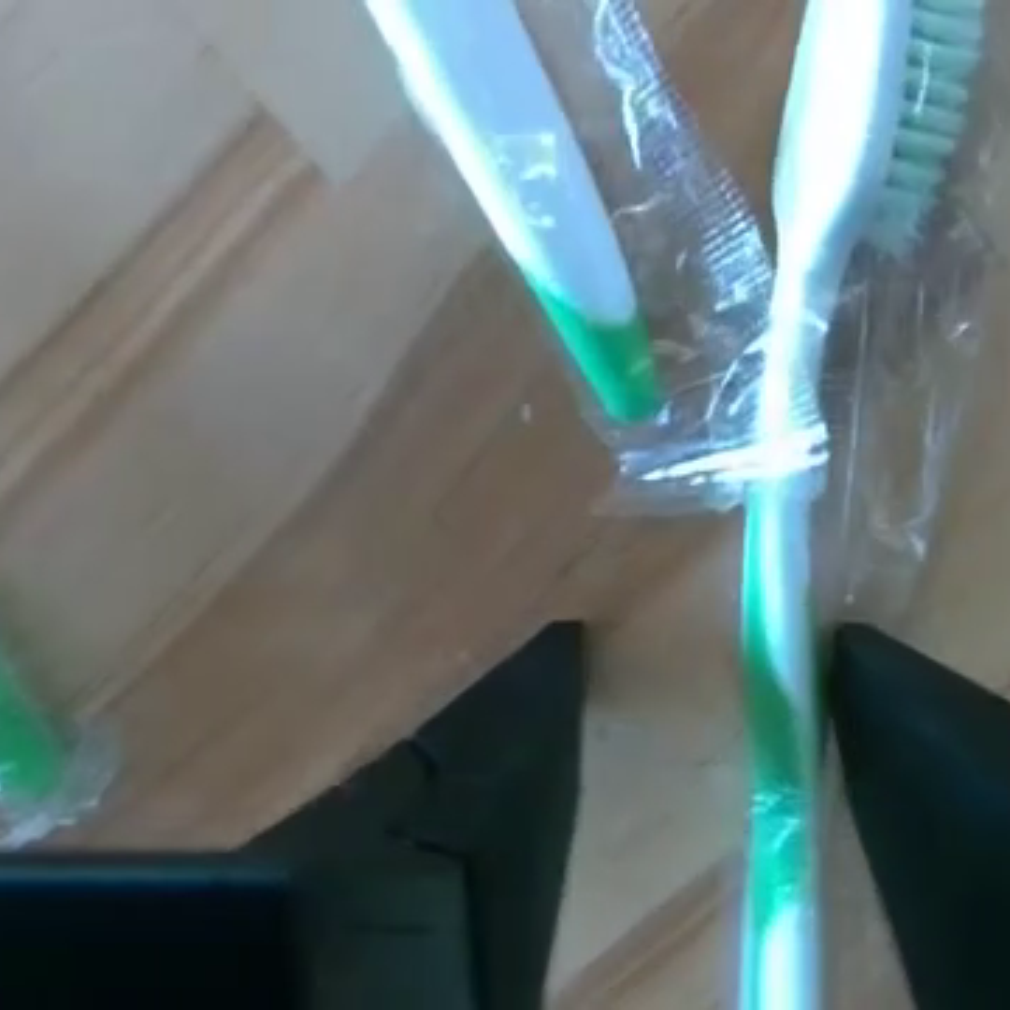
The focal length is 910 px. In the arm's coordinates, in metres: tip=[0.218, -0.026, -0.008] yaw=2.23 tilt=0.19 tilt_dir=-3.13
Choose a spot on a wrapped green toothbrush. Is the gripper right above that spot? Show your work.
Wrapped green toothbrush: at (792, 506)
Where the gripper would land: (699, 670)
Error right in the picture: about 0.007 m
Error up in the picture: about 0.022 m
Picture right, in the arm's axes = (cos(yaw), sin(yaw)) = (cos(2.23), sin(2.23)) = (-0.612, 0.790)
Picture up, in the arm's axes = (-sin(yaw), cos(yaw)) = (-0.790, -0.612)
Move = error right * picture right + error up * picture up = 0.007 * (-0.612, 0.790) + 0.022 * (-0.790, -0.612) = (-0.022, -0.008) m
Target = tip + move = (0.218, -0.026) + (-0.022, -0.008) = (0.196, -0.034) m
Length of the move = sqrt((-0.022)^2 + (-0.008)^2) = 0.023 m
Lined up (within 0.02 m)? 0.023 >= 0.02, so no
